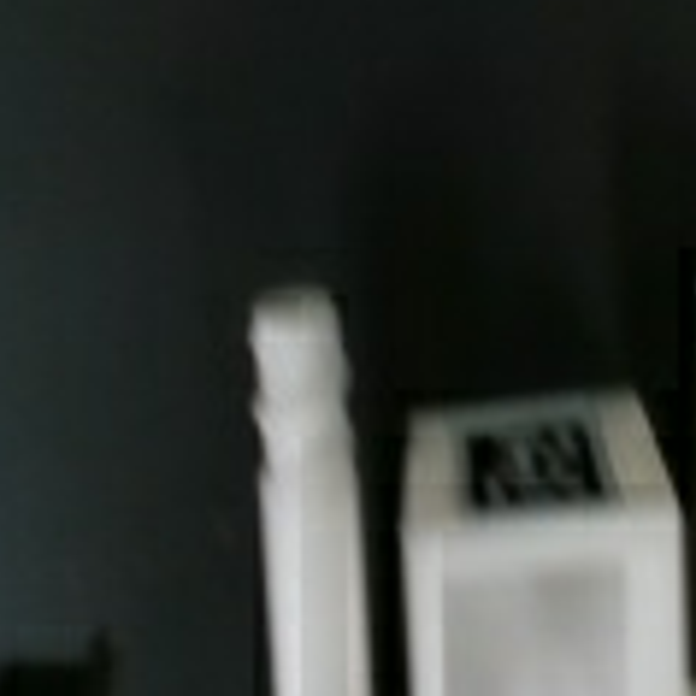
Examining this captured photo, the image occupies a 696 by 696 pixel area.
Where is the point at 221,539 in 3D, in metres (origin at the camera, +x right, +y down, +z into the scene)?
(-0.022, 0.019, 0.167)

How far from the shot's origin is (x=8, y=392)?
0.547 feet

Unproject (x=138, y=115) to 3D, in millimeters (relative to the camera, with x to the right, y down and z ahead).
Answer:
(-34, -22, 157)

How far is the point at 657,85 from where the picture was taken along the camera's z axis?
14.7 centimetres

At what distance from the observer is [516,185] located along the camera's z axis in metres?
0.15

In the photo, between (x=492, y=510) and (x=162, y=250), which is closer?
(x=492, y=510)

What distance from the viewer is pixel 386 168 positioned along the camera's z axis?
0.15 metres

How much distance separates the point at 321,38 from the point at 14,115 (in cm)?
5.1

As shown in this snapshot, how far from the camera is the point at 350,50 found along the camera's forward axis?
151 millimetres

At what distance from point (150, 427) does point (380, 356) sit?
4.0 cm

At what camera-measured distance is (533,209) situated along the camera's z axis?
15.2 centimetres

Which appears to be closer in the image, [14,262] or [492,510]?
[492,510]

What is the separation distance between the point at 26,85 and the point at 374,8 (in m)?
0.06

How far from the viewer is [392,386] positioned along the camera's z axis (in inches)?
6.28

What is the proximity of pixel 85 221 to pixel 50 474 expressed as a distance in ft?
0.09

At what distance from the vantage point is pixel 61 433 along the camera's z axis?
16.7cm

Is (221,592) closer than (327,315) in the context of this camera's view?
No

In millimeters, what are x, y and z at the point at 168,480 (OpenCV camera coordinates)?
(-31, 13, 166)

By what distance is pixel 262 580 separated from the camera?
16.8 cm

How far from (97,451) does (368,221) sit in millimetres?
52
